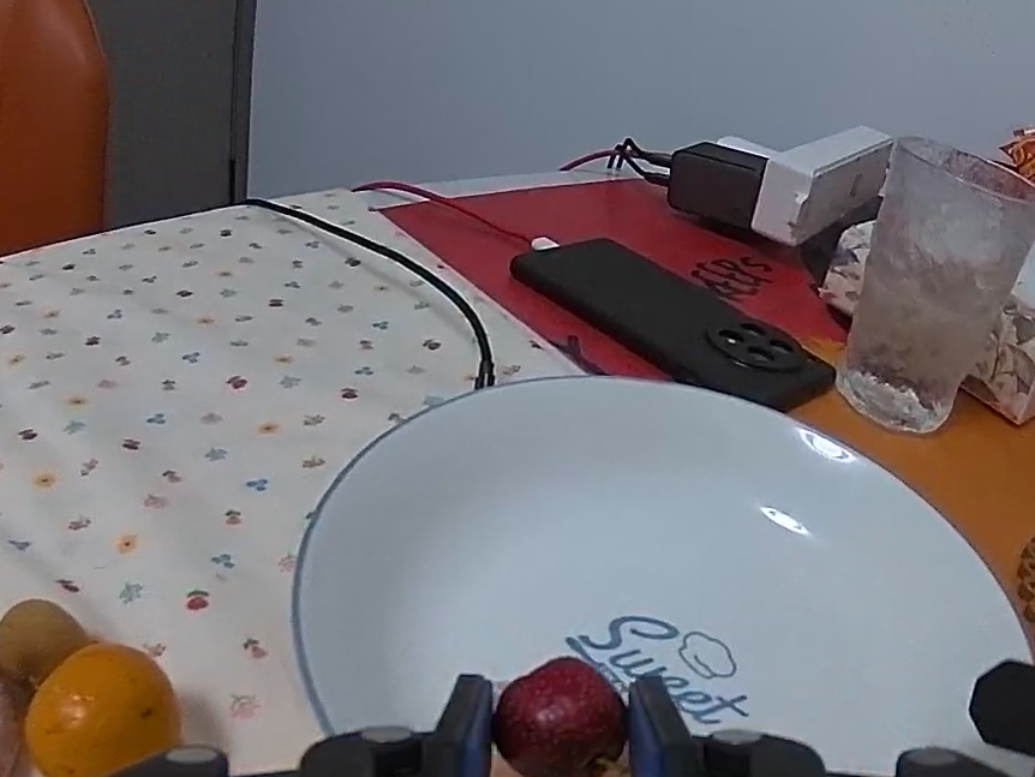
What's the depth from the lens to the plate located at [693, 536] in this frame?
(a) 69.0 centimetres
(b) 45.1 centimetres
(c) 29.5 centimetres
(c)
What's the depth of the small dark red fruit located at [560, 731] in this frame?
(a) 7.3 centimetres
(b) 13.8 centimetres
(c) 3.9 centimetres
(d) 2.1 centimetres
(b)
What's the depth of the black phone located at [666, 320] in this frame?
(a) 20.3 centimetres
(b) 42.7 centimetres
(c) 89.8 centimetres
(b)
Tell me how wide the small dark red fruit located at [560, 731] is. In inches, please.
0.8 inches.
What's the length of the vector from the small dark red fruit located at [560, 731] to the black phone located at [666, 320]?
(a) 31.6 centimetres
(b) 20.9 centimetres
(a)
